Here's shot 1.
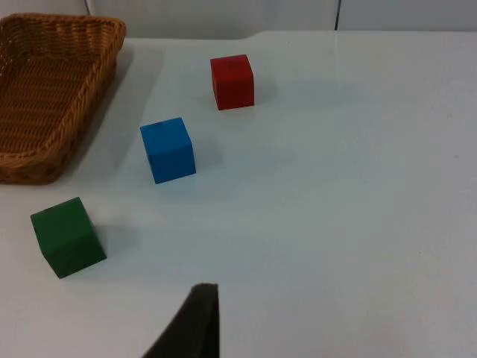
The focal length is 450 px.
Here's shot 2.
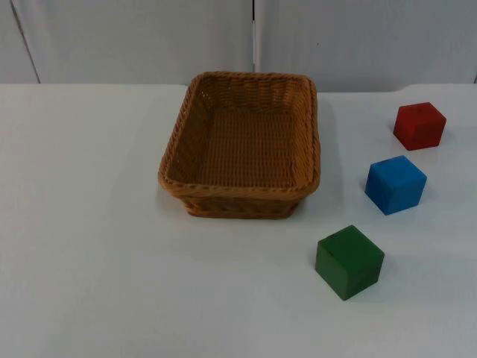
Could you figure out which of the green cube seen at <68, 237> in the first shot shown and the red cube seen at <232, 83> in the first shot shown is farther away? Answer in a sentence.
The red cube is the farther one.
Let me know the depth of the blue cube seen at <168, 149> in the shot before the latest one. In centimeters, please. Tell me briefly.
Approximately 49.7 cm.
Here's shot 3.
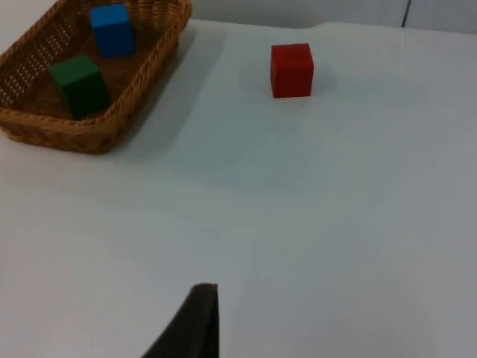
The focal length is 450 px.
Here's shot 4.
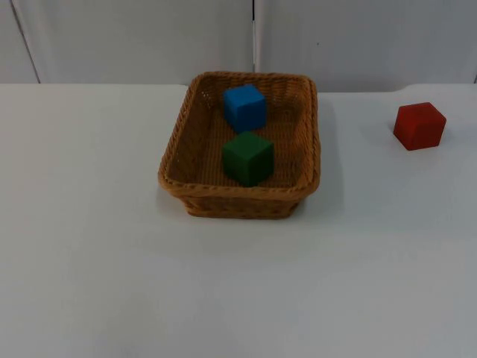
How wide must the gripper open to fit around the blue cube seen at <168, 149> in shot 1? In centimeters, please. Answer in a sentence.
I'd estimate 5.0 cm.
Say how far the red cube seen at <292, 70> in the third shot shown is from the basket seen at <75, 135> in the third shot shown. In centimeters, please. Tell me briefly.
Best guess: 27.1 cm.
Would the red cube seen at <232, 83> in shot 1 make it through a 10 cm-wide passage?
yes
